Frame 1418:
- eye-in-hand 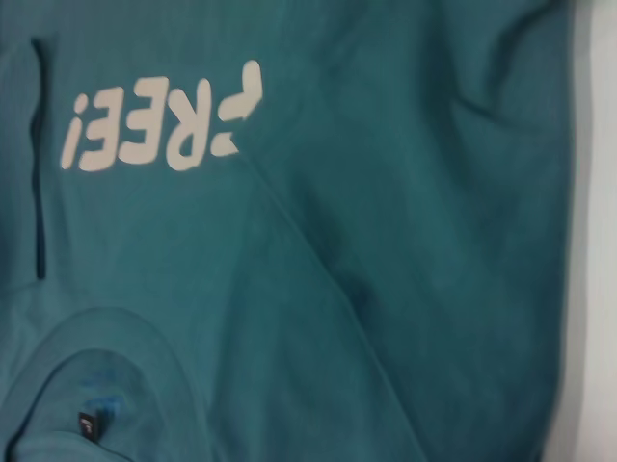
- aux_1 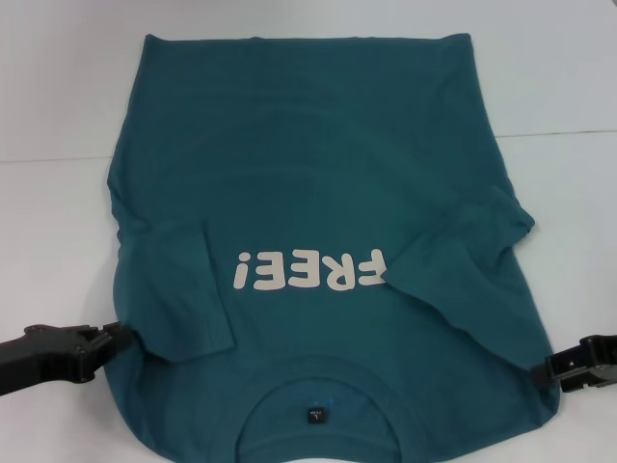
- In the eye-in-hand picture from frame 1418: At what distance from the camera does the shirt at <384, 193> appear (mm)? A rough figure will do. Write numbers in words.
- two hundred forty-five millimetres
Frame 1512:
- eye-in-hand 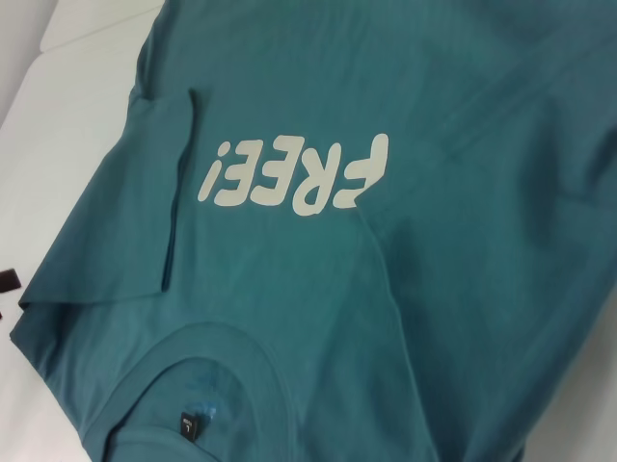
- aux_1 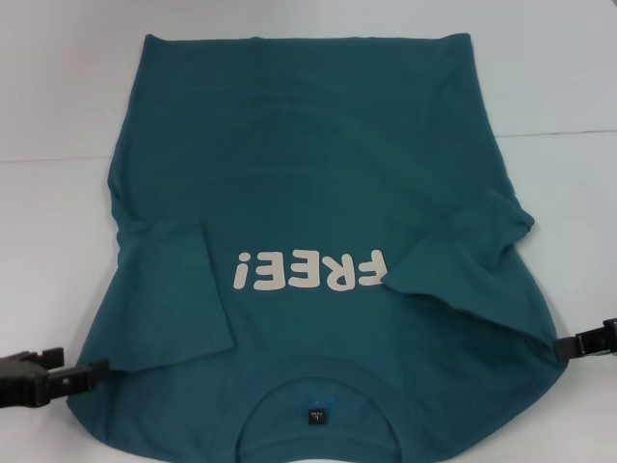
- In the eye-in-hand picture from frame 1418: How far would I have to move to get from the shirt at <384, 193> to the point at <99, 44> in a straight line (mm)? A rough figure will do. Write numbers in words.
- two hundred fifty-eight millimetres
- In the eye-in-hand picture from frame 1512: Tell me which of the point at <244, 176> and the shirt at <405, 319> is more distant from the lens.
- the point at <244, 176>
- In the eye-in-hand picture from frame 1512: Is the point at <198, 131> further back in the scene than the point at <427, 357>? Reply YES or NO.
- YES
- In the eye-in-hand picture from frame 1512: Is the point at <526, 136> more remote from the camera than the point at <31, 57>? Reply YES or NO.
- NO
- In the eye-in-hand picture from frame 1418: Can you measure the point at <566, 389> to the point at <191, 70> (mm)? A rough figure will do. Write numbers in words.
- two hundred fifty-three millimetres
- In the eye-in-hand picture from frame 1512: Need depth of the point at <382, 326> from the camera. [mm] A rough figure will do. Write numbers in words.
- three hundred six millimetres
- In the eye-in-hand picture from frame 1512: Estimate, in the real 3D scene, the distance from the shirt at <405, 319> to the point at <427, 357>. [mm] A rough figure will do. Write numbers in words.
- twenty-four millimetres
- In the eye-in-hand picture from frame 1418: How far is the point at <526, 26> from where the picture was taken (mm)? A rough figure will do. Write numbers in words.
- two hundred seventeen millimetres
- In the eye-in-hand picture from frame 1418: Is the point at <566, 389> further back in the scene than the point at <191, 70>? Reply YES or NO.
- NO
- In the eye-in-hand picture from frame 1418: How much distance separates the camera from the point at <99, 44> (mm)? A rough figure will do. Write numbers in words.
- three hundred ninety-eight millimetres
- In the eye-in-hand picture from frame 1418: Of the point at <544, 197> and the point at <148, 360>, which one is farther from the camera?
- the point at <148, 360>
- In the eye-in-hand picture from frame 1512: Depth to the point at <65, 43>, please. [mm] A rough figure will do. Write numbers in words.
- seven hundred ninety millimetres
